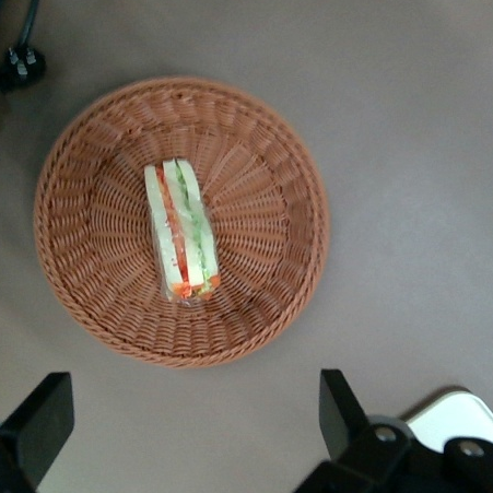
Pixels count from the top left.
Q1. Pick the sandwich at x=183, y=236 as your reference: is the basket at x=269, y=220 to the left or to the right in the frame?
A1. Right

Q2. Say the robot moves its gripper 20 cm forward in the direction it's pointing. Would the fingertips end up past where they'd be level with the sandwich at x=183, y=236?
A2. No

